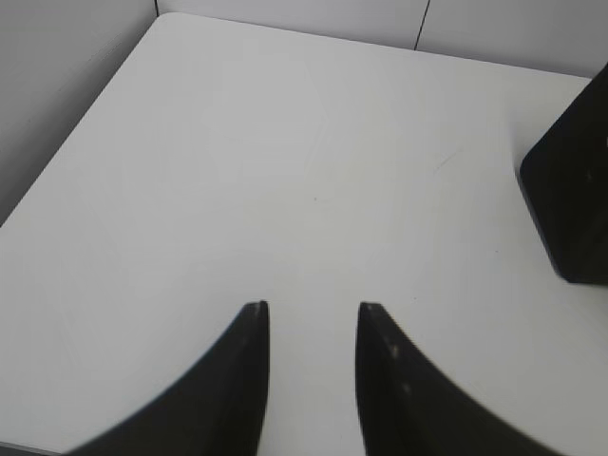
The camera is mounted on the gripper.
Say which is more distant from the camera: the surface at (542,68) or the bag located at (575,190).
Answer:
surface at (542,68)
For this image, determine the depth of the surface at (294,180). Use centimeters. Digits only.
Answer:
48.5
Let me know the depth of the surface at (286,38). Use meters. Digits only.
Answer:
0.671
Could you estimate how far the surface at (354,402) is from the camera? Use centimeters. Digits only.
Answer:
34.4
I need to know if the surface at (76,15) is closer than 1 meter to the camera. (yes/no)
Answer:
yes
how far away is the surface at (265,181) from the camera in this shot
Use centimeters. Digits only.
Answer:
47.9
